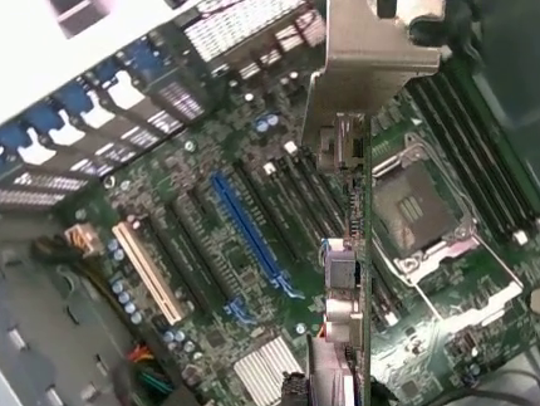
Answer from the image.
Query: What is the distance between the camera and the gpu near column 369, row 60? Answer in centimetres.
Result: Approximately 10.2 cm.
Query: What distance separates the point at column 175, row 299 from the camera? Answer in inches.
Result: 15.2 in from the camera.
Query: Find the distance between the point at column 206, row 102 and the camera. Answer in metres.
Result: Approximately 0.364 m.
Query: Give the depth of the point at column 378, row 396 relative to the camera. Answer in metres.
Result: Looks like 0.129 m.
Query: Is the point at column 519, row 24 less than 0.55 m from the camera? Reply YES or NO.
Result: YES
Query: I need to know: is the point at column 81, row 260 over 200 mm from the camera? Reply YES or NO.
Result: YES
